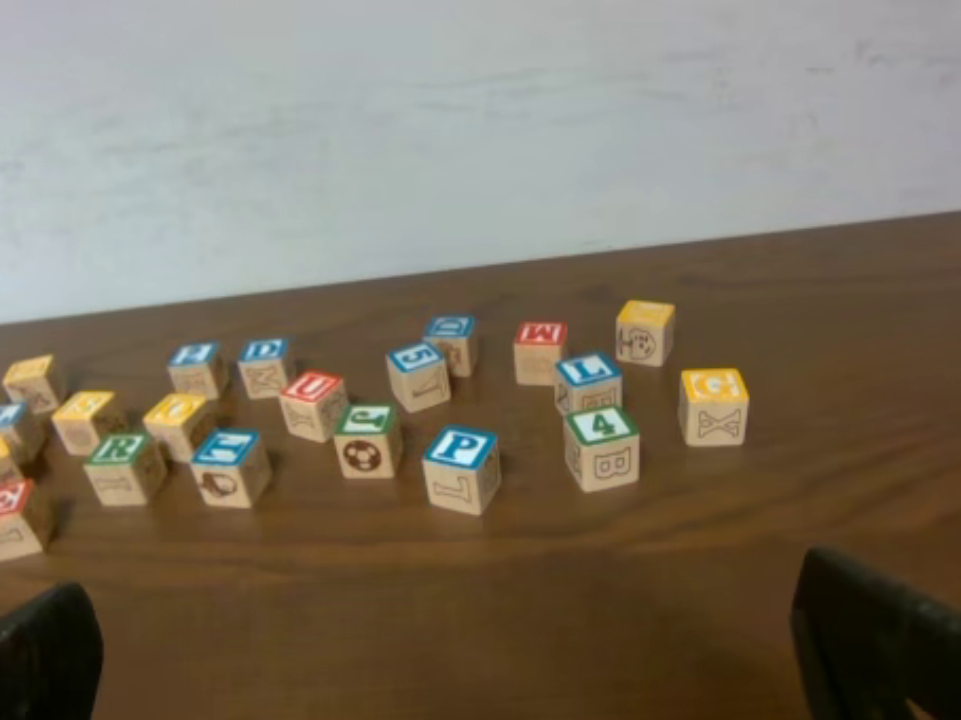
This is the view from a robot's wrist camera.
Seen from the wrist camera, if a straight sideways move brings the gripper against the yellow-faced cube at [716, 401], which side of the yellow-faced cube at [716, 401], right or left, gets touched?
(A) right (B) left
(B)
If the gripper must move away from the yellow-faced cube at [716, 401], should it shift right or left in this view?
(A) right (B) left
(B)
